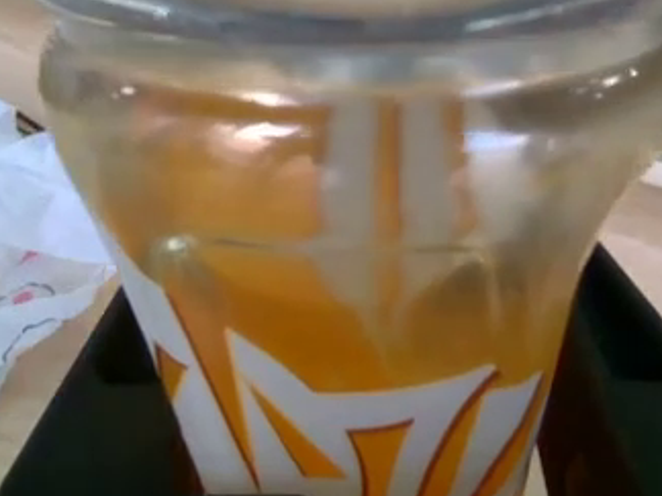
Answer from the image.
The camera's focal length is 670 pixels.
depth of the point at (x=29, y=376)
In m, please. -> 0.366
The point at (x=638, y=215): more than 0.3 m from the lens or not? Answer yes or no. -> Yes.
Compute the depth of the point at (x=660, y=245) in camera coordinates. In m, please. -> 0.597
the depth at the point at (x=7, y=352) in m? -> 0.326
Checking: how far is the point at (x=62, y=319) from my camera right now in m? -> 0.349
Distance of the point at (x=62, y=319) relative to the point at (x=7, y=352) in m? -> 0.032
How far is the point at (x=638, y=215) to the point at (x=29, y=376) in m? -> 0.494
